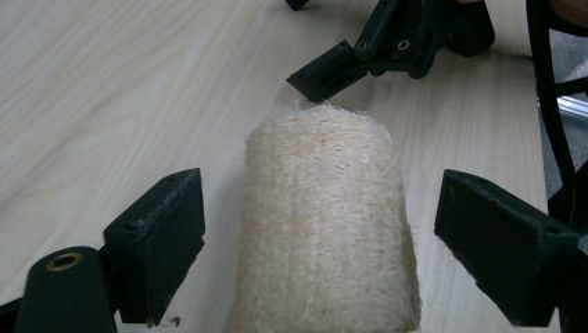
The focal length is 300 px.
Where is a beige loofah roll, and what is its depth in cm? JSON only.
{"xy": [327, 280], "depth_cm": 7.8}
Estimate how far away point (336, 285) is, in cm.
7.7
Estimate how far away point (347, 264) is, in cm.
8.1
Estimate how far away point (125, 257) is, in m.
0.06
